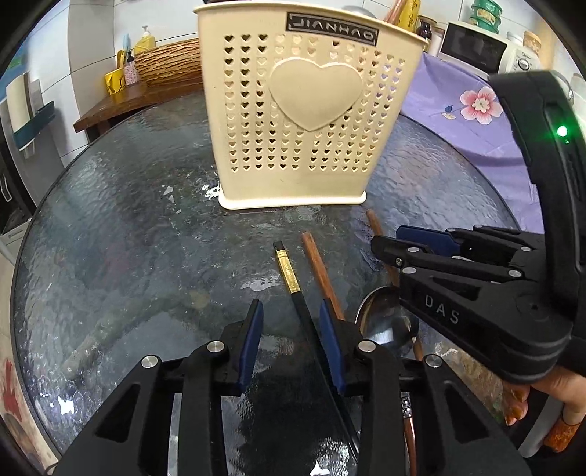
which of the black chopstick near x=288, y=269 and the spot at pixel x=348, y=331 does the camera see from farther away Answer: black chopstick near x=288, y=269
which of the spot at pixel x=340, y=338 and the spot at pixel x=250, y=135 does the camera see from farther away Answer: spot at pixel x=250, y=135
which of the holder near x=300, y=109 and the spot at pixel x=464, y=145 does the camera see from farther away Answer: spot at pixel x=464, y=145
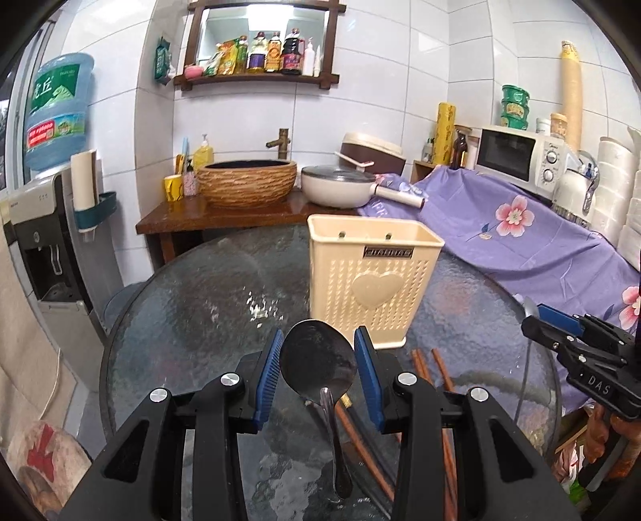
which of the cream holder near x=373, y=281 and the dark spoon near x=319, y=363 does the camera see from farther away Answer: cream holder
which of the spot at pixel x=370, y=286 and the spot at pixel x=188, y=247 does the camera see from farther away Answer: spot at pixel x=188, y=247
which of the spot at pixel x=112, y=279 and the spot at pixel x=349, y=110 does the camera see from farther away Answer: spot at pixel x=349, y=110
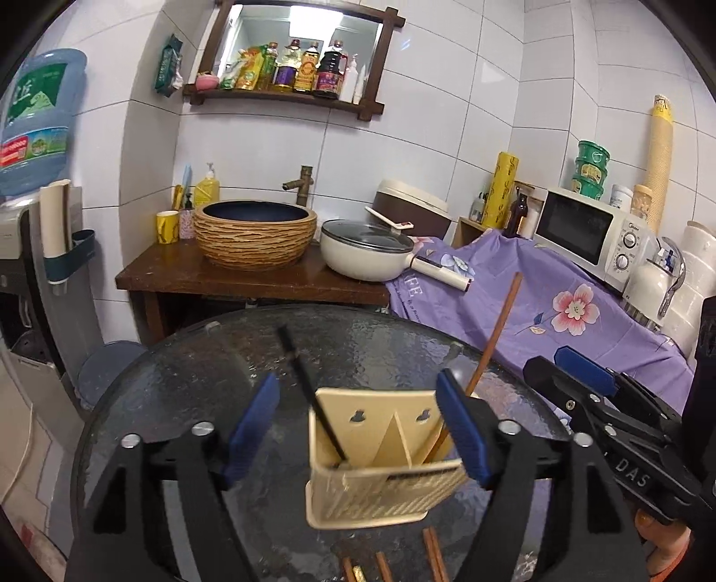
which of the spot at pixel x=438, y=286 and the black chopstick near x=306, y=388 does the camera see from farther away Answer: spot at pixel x=438, y=286
which of the spot at pixel x=431, y=341 and the spot at pixel x=287, y=506 does the camera see from farther away Answer: spot at pixel x=431, y=341
which of the spot at pixel x=356, y=177 and the spot at pixel x=206, y=241 does the camera see from farther away Answer: spot at pixel x=356, y=177
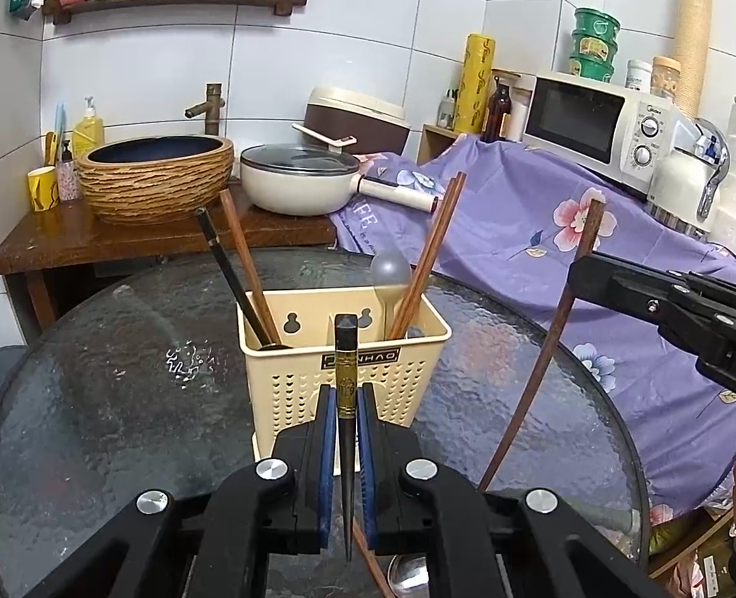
which of the spot at pixel x=430, y=368 and the white pan near x=296, y=180 does the camera see from farther away Answer: white pan near x=296, y=180
which of the microwave near x=597, y=129 and the wooden washstand near x=148, y=243 does the camera see from farther away Answer: microwave
which of the cream utensil holder near x=287, y=382 and the woven basin near x=157, y=180 does the camera see from farther away Answer: woven basin
